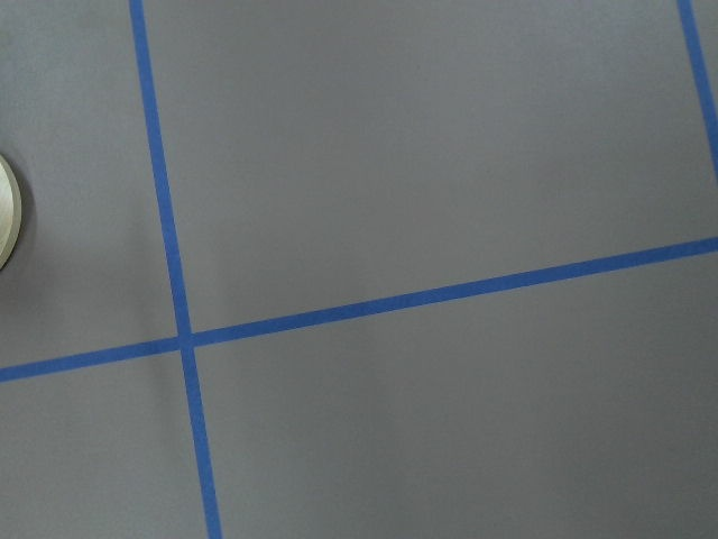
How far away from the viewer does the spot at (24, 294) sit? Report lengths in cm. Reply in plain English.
It's about 38.4 cm away.

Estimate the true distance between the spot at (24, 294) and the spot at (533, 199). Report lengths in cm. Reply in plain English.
Approximately 37.8 cm.

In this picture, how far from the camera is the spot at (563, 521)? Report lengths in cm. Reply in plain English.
35.9 cm, roughly.

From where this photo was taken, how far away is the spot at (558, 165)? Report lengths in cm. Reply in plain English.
The camera is 37.5 cm from the spot at (558, 165).

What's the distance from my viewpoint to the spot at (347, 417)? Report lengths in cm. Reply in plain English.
The camera is 36.9 cm from the spot at (347, 417).

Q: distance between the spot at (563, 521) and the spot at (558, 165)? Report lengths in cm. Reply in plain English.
About 24.9 cm apart.

